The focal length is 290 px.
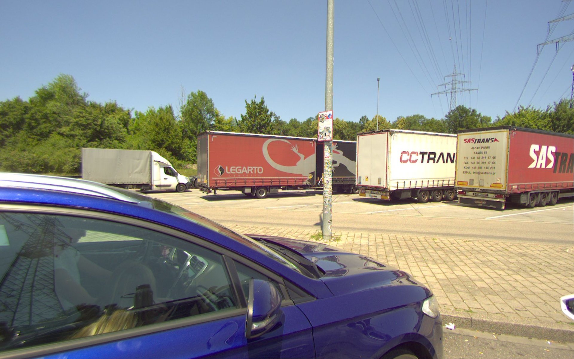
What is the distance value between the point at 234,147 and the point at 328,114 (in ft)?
40.6

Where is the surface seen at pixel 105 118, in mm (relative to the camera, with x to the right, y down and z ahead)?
(-23291, -7739, 37206)

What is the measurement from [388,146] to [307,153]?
643 centimetres

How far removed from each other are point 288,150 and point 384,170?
6838mm

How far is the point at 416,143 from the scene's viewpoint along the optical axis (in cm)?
1691

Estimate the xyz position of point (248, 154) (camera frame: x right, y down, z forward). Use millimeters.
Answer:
(-2571, -1651, 18589)

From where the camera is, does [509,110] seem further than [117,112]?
No

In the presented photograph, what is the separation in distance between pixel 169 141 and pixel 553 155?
3629cm

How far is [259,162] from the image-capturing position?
19015 millimetres

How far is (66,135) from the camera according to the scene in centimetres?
3702

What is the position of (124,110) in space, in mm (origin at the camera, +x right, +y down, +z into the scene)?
(-24652, -10186, 44026)

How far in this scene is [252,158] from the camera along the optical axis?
61.5 feet

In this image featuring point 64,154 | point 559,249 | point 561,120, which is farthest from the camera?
point 561,120

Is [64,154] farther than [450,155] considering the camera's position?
Yes

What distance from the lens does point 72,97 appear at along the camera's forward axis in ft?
150

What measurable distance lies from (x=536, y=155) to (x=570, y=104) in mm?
31223

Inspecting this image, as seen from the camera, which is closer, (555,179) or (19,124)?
(555,179)

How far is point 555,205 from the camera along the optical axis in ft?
52.2

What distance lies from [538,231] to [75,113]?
52.3m

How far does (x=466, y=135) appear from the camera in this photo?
15.7 m

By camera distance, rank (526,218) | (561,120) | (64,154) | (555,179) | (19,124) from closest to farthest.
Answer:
(526,218), (555,179), (64,154), (561,120), (19,124)

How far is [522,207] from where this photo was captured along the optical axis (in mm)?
14933

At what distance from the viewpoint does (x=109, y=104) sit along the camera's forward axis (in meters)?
43.9
